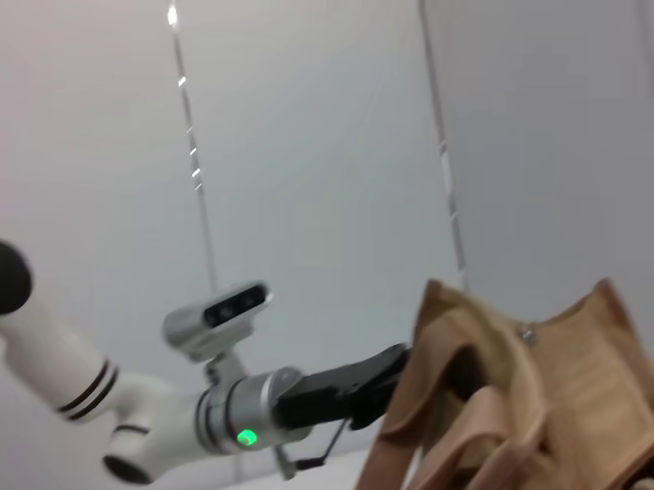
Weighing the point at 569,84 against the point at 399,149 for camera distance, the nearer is the point at 569,84.
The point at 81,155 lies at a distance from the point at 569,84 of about 66.5 cm.
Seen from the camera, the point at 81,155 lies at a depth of 87.5 cm.
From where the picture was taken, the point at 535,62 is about 84.5 cm away.
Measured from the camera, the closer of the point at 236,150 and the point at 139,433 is the point at 139,433.
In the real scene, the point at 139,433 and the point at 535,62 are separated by 67.5 cm, point to point.
